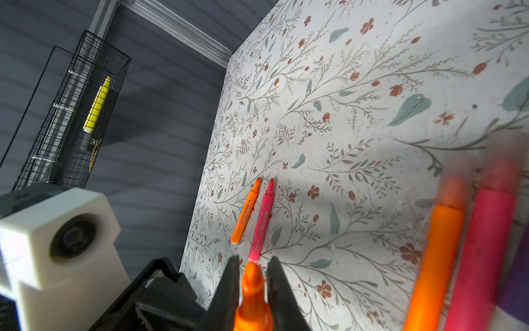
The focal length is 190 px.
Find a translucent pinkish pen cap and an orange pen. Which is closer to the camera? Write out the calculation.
Translucent pinkish pen cap: pixel (458, 174), depth: about 12.5 cm
Orange pen: pixel (254, 192), depth: about 32.1 cm
Comparison: 12.5 < 32.1
Closer to the camera: translucent pinkish pen cap
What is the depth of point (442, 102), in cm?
14.8
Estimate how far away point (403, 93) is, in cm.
17.3
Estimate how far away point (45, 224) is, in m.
0.07
